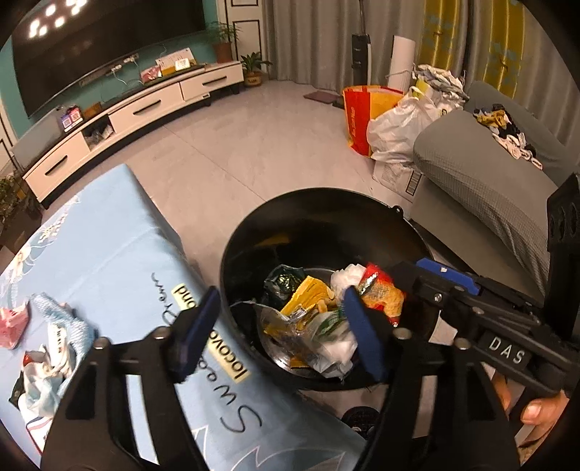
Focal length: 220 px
In camera coordinates, the yellow packet at (311, 290) has a depth of 32 cm.
The additional distance from the camera to the white TV stand at (144, 108), beyond the round black bin at (308, 197), is 97 cm.
In camera coordinates, the point at (320, 272) has a depth of 37 cm.
Looking through the camera, the point at (243, 225) is about 23 cm away.
Of the point at (449, 175) and the point at (252, 82), the one in front from the camera's view is the point at (449, 175).
The camera is separated from the point at (197, 233) by 79 cm.
